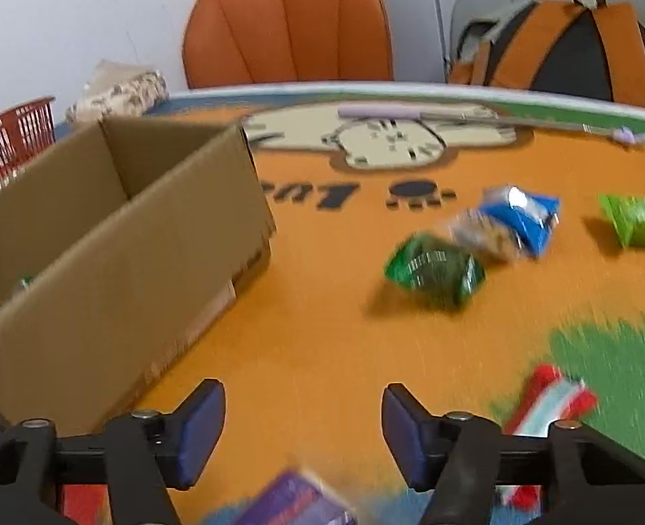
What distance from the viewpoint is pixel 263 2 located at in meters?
1.074

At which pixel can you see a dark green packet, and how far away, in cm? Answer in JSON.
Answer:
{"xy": [435, 268], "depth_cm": 26.3}

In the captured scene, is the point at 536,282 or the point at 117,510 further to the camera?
the point at 536,282

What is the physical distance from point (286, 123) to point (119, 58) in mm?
614

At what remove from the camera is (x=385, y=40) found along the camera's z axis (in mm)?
1015

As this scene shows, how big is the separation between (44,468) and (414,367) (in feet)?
0.672

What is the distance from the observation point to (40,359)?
197mm

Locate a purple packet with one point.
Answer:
(296, 505)

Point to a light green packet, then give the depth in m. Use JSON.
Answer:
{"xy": [643, 221], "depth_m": 0.271}

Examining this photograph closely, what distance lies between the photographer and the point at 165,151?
0.332 metres

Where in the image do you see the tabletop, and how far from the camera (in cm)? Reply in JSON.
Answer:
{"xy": [286, 339], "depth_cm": 28.4}

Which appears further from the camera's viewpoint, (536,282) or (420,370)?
(536,282)

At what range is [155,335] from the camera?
0.253 meters

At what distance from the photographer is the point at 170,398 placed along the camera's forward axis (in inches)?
10.30

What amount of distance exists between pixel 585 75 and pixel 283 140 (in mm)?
482

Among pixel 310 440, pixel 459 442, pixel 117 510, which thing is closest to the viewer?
pixel 117 510

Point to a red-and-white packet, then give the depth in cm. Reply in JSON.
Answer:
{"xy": [549, 403], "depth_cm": 19.7}

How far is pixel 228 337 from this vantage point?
0.293 m

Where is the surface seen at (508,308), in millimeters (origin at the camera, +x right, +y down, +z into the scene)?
(105, 25, 271)

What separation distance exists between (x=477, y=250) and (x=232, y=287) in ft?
0.491

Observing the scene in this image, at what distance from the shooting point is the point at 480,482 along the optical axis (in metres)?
0.071

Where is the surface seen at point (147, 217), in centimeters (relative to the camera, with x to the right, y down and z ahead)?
(-8.5, -2.2, 23.7)

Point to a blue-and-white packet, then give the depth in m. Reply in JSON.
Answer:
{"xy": [512, 221], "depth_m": 0.298}
